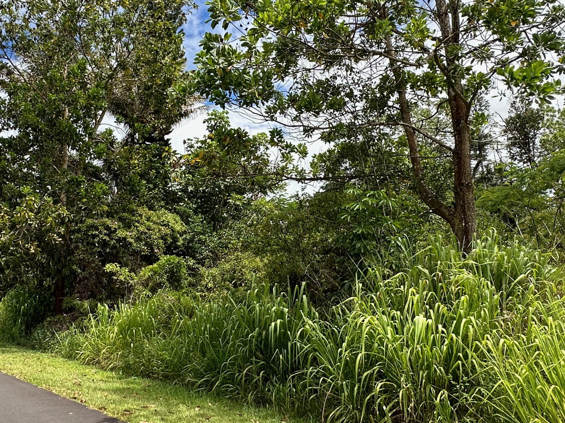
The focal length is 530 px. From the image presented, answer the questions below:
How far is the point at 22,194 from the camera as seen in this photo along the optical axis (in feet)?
40.6

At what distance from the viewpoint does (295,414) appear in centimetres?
591

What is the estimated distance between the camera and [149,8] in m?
14.9

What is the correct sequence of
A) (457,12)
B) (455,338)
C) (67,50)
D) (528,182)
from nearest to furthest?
1. (455,338)
2. (457,12)
3. (528,182)
4. (67,50)

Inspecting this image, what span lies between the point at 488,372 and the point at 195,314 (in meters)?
4.65

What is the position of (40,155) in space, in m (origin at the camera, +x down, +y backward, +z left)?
(-1.44, -13.05, 6.20)

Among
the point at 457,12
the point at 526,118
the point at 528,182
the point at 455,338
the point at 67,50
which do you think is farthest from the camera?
the point at 67,50

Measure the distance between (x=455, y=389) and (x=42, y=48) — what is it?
13.0 metres

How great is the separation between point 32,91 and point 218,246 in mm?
6364

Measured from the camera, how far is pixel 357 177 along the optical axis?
8.72 meters

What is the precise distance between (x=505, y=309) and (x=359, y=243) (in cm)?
220

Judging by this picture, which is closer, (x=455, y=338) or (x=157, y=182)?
(x=455, y=338)

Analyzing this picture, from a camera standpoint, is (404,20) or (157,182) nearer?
(404,20)

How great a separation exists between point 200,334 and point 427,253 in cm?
344

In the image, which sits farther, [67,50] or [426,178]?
[67,50]

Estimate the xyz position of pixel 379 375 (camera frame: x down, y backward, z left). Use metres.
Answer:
(1.66, -5.58, -0.97)

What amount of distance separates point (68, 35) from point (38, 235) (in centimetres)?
546

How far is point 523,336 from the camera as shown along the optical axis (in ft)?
16.8

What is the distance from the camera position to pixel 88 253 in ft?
40.5

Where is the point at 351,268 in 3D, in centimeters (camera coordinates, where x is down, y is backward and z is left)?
(81, -780, -98)

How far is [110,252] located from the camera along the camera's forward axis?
496 inches

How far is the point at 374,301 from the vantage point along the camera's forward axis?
21.2ft

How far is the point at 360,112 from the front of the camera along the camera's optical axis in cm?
871
